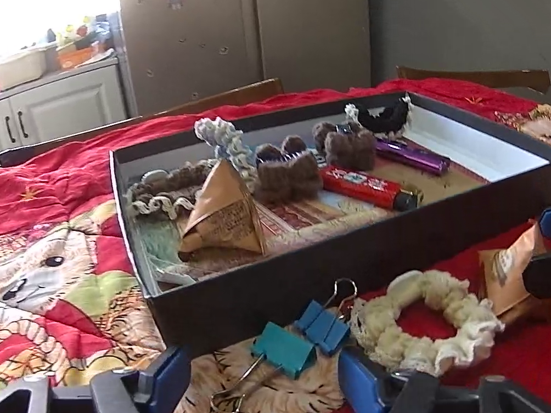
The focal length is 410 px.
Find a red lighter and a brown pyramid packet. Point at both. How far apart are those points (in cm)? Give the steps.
Red lighter: pixel (360, 185), depth ~ 27.7 cm
Brown pyramid packet: pixel (225, 218), depth ~ 22.1 cm
Gap in the image plane ~ 9.2 cm
Depth gap = 27.7 - 22.1 = 5.6 cm
Straight-line distance = sqrt(gap in the image plane**2 + depth gap**2) = sqrt(9.2**2 + 5.6**2) = 10.8 cm
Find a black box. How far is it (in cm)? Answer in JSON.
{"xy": [382, 256], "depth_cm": 19.8}
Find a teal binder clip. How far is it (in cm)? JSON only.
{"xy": [284, 348], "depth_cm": 17.5}
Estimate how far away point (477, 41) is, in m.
1.040
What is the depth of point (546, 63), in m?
0.843
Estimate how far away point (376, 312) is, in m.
0.182
